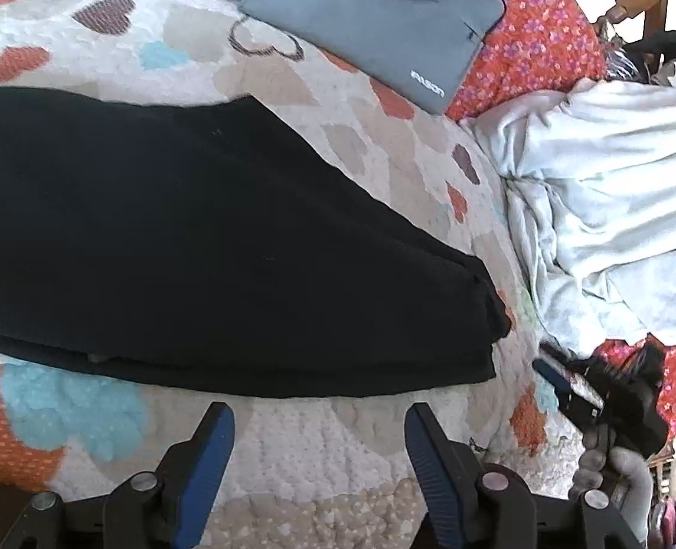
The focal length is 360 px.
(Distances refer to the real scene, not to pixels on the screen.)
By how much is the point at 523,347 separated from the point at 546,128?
1.439ft

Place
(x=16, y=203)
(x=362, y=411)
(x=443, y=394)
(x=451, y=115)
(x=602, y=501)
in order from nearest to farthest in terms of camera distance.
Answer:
1. (x=602, y=501)
2. (x=16, y=203)
3. (x=362, y=411)
4. (x=443, y=394)
5. (x=451, y=115)

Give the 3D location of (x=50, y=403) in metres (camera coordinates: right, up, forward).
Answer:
(-0.143, -0.060, 0.130)

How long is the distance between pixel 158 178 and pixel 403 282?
0.21 metres

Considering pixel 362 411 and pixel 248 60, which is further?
pixel 248 60

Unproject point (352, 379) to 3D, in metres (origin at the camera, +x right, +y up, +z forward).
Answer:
(0.010, -0.073, 0.245)

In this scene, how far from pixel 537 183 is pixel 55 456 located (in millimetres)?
767

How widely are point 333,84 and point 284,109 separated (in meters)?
0.12

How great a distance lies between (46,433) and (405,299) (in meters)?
0.28

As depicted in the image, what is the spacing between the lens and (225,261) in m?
0.22

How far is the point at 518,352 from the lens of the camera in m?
0.43

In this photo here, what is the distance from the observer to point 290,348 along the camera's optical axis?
0.22m

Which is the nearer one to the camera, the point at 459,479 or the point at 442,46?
the point at 459,479

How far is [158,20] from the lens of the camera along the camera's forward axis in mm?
298

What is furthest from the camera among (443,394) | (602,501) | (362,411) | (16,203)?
(443,394)

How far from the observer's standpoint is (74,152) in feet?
0.56

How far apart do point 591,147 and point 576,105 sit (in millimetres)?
97

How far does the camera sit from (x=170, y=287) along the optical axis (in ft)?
0.62

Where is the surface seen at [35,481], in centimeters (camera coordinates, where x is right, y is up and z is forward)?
(-14.9, -9.7, 10.9)

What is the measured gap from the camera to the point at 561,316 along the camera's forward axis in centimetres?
50.6

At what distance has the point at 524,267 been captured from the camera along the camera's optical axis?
548 millimetres

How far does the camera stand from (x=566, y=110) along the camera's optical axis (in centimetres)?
57.2

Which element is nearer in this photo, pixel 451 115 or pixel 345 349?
pixel 345 349
